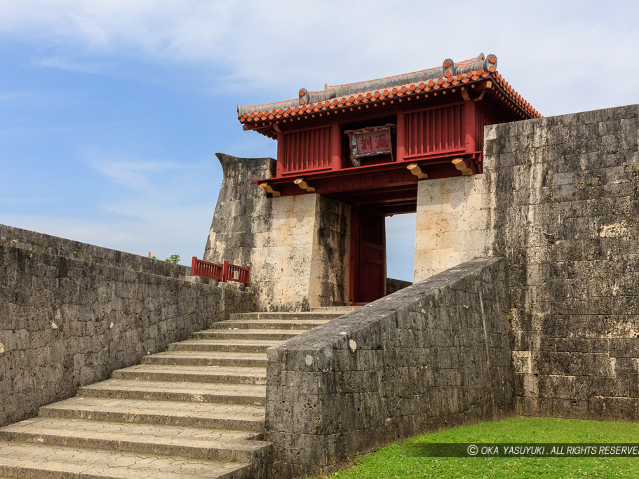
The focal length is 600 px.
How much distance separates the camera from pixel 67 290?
319 inches

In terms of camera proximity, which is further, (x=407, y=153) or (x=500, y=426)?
(x=407, y=153)

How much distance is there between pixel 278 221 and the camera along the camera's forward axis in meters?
12.5

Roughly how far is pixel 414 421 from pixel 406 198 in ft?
22.2

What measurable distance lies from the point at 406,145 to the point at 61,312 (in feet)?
21.9

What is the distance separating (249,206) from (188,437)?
744 cm

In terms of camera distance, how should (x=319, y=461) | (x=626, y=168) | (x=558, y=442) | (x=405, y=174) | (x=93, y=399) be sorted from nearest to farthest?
(x=319, y=461), (x=558, y=442), (x=93, y=399), (x=626, y=168), (x=405, y=174)

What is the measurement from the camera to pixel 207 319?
10755 millimetres

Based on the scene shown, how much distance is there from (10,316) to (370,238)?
8.29 m

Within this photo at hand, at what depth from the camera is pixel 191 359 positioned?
8.76m

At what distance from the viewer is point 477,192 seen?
10605 millimetres

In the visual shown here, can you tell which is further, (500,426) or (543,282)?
(543,282)

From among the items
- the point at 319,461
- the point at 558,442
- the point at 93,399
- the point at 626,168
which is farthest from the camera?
the point at 626,168

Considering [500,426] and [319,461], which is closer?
[319,461]

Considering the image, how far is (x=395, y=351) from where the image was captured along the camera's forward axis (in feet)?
22.2

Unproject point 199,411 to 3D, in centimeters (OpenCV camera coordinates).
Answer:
(-137, 196, 683)

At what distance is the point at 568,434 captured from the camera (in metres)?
7.43

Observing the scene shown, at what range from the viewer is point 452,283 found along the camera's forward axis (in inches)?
327

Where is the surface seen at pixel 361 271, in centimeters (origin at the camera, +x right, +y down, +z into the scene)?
(93, 70, 1324)

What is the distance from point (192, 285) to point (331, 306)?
2.89 m

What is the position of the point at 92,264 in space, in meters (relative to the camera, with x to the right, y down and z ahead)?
(-3.20, 0.36, 8.49)

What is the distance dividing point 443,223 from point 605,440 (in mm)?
4888

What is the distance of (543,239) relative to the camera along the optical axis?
993cm
